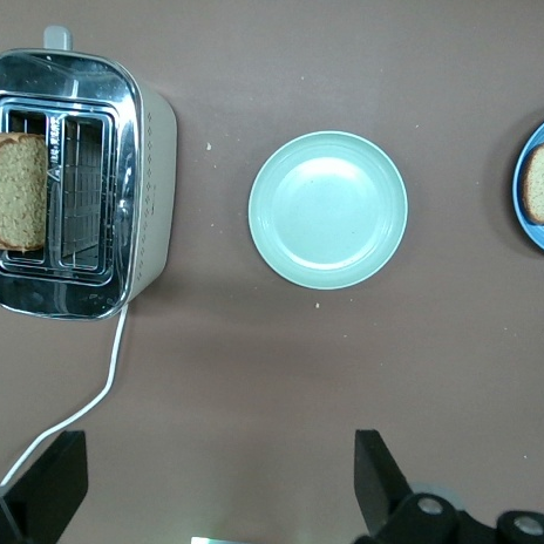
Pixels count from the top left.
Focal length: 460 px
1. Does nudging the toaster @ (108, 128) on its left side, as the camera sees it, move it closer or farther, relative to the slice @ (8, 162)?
farther
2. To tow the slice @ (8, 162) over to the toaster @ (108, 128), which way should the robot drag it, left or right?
right
